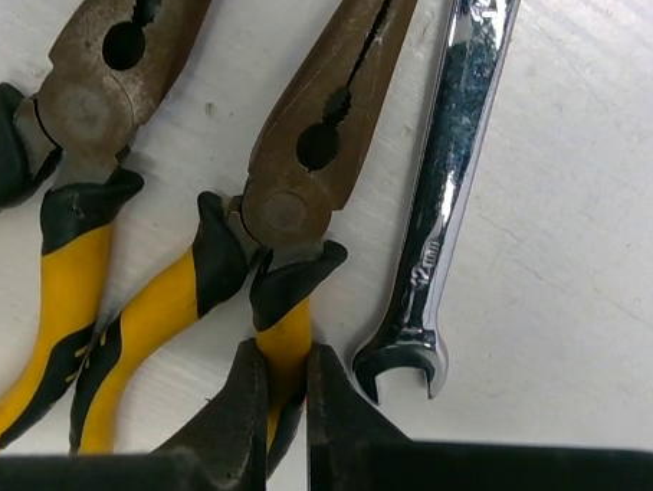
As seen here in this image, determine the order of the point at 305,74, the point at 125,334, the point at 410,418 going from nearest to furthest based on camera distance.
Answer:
the point at 305,74, the point at 125,334, the point at 410,418

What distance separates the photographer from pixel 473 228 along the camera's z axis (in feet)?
0.430

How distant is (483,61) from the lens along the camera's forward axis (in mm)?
112

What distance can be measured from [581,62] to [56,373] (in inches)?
5.30

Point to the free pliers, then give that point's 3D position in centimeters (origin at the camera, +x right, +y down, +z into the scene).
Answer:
(79, 120), at (-4.7, -2.4, 10.7)

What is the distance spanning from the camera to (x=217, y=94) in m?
0.115

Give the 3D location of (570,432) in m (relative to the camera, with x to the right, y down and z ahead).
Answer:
(0.070, 0.054, 0.163)

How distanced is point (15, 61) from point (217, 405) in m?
0.079

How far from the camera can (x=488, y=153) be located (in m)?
0.123

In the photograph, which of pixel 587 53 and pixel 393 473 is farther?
pixel 587 53

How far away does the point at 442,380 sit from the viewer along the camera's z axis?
15.0 centimetres

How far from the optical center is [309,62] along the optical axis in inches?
4.24

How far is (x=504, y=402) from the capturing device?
0.516ft

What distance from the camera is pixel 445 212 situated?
0.127 metres

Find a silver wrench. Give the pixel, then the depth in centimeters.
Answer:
(459, 136), 11.9 centimeters

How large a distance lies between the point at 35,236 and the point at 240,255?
0.166 feet

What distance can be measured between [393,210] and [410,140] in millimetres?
16

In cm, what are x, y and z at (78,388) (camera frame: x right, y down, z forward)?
(-6.4, 3.6, 14.0)
